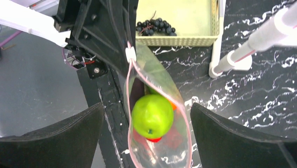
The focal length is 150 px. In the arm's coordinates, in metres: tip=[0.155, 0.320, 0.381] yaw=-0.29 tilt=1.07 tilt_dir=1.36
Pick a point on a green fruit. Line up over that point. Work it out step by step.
Green fruit: at (152, 116)
Where the gripper would land: (155, 109)
Error right in the image ≈ -0.005 m
Error up in the image ≈ -0.012 m
Image right, in the arm's axes = (cos(yaw), sin(yaw)) = (cos(-0.29), sin(-0.29)) = (0.958, -0.286)
Image up, in the arm's axes = (-sin(yaw), cos(yaw)) = (0.286, 0.958)
Move = error right * image right + error up * image up = -0.005 * (0.958, -0.286) + (-0.012) * (0.286, 0.958) = (-0.008, -0.010) m
New position = tip + move = (0.155, 0.320) + (-0.008, -0.010) = (0.147, 0.310) m
Distance to move = sqrt((-0.008)^2 + (-0.010)^2) = 0.013 m
Lined up before the move (within 0.02 m)? 0.013 < 0.02, so yes
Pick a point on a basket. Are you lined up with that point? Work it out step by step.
Basket: at (175, 41)
Where the gripper would land: (155, 109)
Error right in the image ≈ 0.052 m
Error up in the image ≈ 0.222 m
Image right, in the arm's axes = (cos(yaw), sin(yaw)) = (cos(-0.29), sin(-0.29)) = (0.958, -0.286)
Image up, in the arm's axes = (-sin(yaw), cos(yaw)) = (0.286, 0.958)
Move = error right * image right + error up * image up = 0.052 * (0.958, -0.286) + 0.222 * (0.286, 0.958) = (0.113, 0.198) m
New position = tip + move = (0.155, 0.320) + (0.113, 0.198) = (0.268, 0.518) m
Distance to move = sqrt(0.113^2 + 0.198^2) = 0.228 m
Lined up (within 0.02 m)? 0.228 >= 0.02, so no
